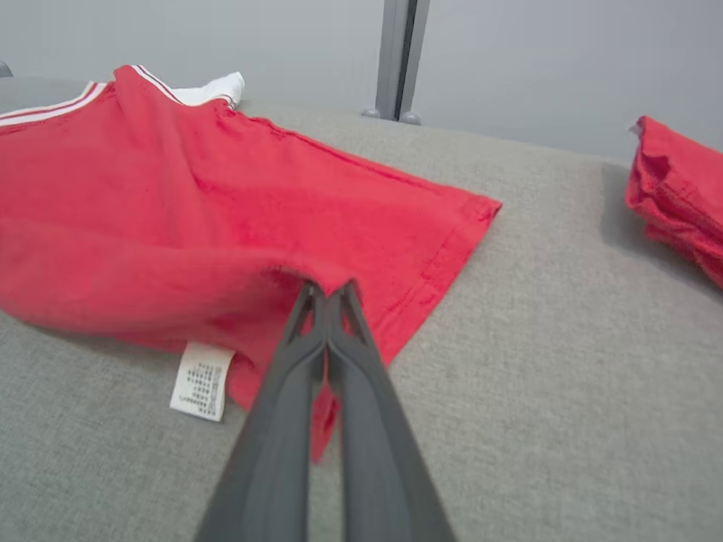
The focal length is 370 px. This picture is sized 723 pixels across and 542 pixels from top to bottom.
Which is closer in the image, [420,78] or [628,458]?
[628,458]

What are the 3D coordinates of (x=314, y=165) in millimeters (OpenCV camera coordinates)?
(-36, -79, 271)

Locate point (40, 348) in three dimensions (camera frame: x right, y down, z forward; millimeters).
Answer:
(-168, 41, 174)

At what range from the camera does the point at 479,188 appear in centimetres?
28.8

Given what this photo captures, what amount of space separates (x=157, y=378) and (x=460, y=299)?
0.537ft

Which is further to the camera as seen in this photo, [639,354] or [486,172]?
[486,172]

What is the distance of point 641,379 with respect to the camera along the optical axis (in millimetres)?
190

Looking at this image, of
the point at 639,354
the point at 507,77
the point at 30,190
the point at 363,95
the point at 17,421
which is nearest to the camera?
the point at 17,421

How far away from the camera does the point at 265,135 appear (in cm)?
30.3

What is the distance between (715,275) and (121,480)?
1.085 ft

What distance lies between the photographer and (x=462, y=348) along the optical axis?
19.1 cm

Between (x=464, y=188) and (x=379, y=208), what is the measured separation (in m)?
0.08

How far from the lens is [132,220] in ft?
0.73

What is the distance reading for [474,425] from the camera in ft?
0.55

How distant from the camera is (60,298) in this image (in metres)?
0.17

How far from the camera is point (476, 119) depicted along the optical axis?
62.1cm

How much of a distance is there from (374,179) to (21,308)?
0.23 meters

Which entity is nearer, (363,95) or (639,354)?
(639,354)

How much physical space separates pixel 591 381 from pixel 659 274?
0.10 meters

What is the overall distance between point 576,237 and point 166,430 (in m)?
0.27

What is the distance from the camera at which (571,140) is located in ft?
1.98

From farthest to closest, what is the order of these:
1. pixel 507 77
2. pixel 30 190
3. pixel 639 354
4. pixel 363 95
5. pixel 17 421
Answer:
pixel 363 95 > pixel 507 77 > pixel 30 190 > pixel 639 354 > pixel 17 421

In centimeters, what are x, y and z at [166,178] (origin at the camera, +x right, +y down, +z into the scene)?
(-13.6, -6.5, 24.2)
